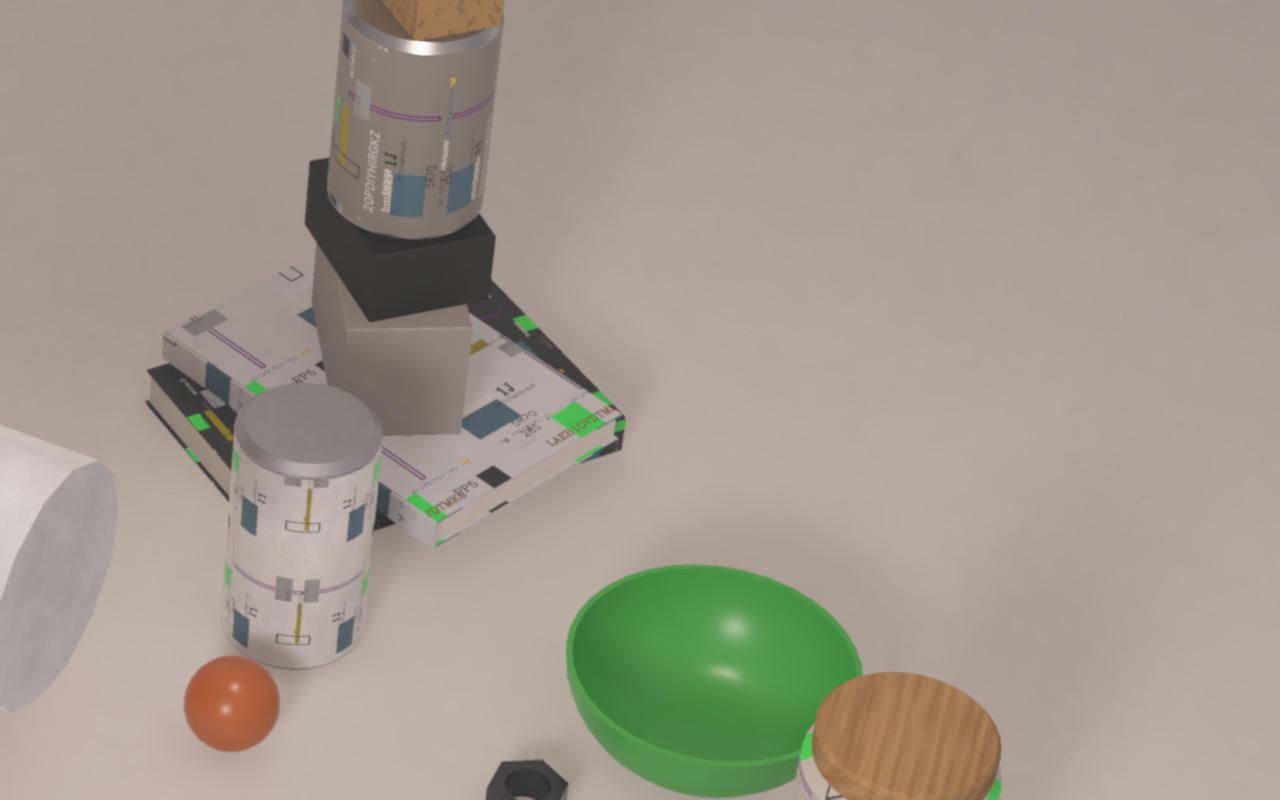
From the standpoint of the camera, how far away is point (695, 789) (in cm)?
172.5

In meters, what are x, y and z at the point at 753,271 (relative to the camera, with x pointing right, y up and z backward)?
(0.060, 0.068, -2.085)

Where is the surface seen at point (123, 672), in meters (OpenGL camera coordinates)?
(-0.235, -0.124, -1.781)

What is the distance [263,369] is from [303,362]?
0.068 ft

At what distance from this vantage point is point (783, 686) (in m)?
1.807

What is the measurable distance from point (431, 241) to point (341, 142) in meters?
0.063

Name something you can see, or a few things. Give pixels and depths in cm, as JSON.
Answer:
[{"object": "can", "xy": [410, 124], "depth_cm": 178.4}, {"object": "bowl", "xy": [705, 676], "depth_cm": 181.7}]

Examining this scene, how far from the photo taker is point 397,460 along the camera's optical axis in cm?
186.6

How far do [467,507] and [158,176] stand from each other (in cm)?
34.1

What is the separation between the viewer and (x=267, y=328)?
6.348ft

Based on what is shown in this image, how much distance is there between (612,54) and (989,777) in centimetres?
74.8

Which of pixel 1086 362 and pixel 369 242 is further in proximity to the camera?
pixel 1086 362

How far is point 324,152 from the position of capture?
6.972 ft

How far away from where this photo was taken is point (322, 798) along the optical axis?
173.2cm

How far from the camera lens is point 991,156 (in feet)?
7.216

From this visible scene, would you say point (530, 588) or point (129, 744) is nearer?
point (129, 744)

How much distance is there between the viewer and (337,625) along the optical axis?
5.852ft

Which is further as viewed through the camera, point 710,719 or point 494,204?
point 494,204
